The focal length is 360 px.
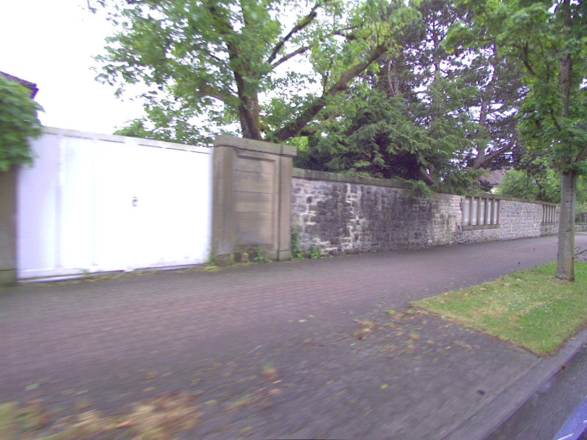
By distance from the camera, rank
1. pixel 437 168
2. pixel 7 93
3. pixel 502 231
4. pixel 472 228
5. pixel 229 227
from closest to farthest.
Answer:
pixel 7 93 → pixel 229 227 → pixel 437 168 → pixel 472 228 → pixel 502 231

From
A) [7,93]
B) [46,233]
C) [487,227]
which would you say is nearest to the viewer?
[7,93]

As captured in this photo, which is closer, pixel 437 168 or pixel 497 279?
pixel 497 279

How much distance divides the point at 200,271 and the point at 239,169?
2.10 meters

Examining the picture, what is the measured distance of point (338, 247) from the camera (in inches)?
368

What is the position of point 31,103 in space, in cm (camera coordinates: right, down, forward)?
(-362, -154, 515)

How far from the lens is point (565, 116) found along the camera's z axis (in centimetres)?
772

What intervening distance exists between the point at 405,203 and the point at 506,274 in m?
4.11

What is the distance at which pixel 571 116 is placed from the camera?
319 inches

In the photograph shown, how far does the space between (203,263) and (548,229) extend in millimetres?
27289

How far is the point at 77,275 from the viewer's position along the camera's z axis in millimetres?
5801

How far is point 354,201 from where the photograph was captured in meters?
9.77

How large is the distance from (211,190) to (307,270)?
2.41 meters

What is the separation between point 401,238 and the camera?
37.2 feet

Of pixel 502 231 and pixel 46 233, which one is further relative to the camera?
pixel 502 231

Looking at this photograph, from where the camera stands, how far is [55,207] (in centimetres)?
566

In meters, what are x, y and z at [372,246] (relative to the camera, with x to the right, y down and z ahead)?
(2.30, 0.74, 10.44)

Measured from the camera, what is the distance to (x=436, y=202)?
12961 millimetres

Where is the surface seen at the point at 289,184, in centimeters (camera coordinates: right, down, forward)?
(-9, -74, 802)

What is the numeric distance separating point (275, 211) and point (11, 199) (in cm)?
444

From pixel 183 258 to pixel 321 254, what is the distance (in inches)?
135

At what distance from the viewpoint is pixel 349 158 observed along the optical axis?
38.2ft

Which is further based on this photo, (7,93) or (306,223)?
(306,223)
